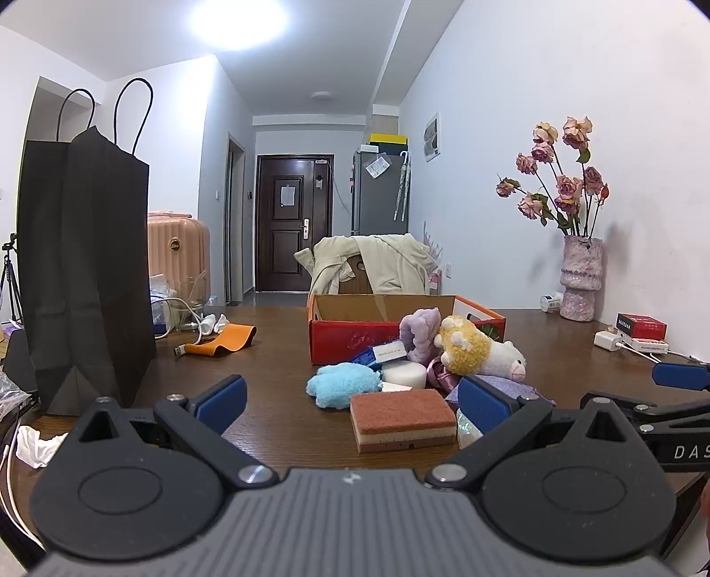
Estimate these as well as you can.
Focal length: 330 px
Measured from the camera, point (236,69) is 279 centimetres away.
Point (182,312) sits 65 centimetres from the camera.
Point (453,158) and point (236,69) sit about 258 centimetres from each other.
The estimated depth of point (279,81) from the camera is 321 centimetres.
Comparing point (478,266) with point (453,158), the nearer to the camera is point (478,266).
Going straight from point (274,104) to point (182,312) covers 432 centimetres.
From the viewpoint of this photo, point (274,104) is 394 centimetres away.
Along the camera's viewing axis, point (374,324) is 51 centimetres out.
